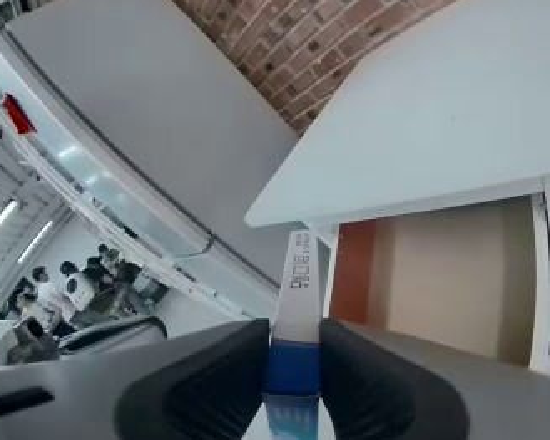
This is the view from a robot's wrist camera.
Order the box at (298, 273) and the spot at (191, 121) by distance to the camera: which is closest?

box at (298, 273)

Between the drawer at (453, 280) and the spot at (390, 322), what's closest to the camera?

drawer at (453, 280)

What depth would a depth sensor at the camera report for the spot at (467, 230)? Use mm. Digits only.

318

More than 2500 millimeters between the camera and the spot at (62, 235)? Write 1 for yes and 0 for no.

1

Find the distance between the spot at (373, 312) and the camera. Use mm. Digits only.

419

